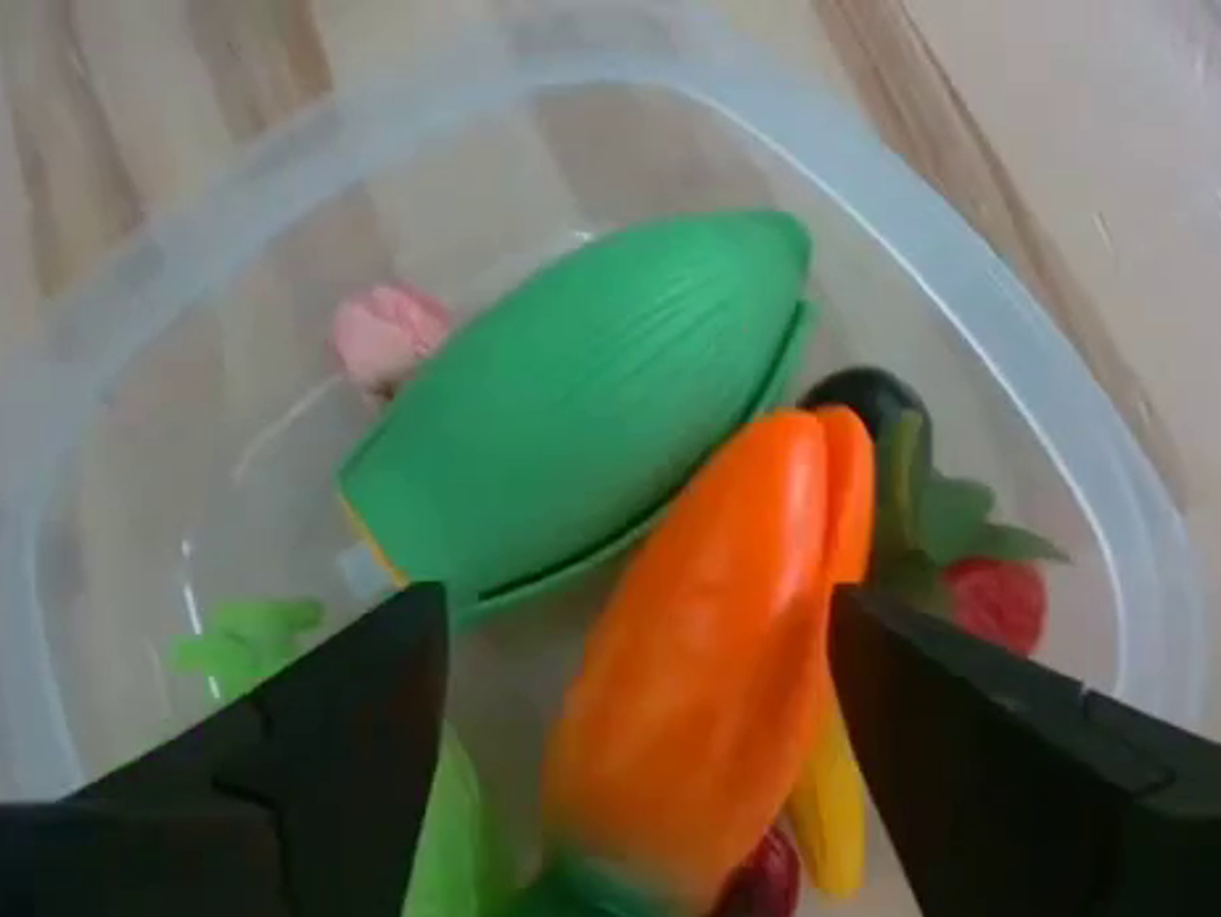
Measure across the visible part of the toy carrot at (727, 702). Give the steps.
Real size ≈ 3.3 cm
Endpoints: (587, 649), (814, 735)
Size in the image = √((814 - 587)² + (735 - 649)²) = 243 px
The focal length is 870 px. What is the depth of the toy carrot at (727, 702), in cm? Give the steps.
Distance from the camera = focal length × real size / size in the image = 870 × 3.3 / 243 = 11.8 cm
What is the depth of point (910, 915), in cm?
14.5
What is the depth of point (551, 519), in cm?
13.1
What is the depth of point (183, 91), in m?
0.228
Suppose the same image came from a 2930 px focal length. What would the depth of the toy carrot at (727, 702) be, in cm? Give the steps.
Distance from the camera = focal length × real size / size in the image = 2930 × 3.3 / 243 = 39.8 cm
